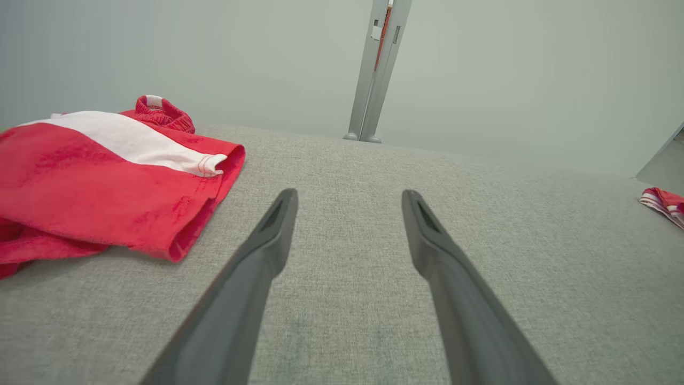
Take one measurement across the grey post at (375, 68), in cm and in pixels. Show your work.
Physical span ≈ 7.5 cm
Edge pixels: (360, 65), (392, 72)
Span in pixels = √((392 - 360)² + (72 - 65)²) = 33 px
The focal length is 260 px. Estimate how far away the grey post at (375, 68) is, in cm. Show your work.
Distance from the camera = focal length · physical span / span in pixels = 260 · 7.5 / 33 = 59.1 cm
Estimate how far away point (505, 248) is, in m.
0.23
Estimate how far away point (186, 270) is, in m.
0.17
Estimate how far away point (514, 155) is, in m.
0.76
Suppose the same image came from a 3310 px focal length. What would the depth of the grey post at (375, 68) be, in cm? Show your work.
Distance from the camera = focal length · physical span / span in pixels = 3310 · 7.5 / 33 = 752.3 cm
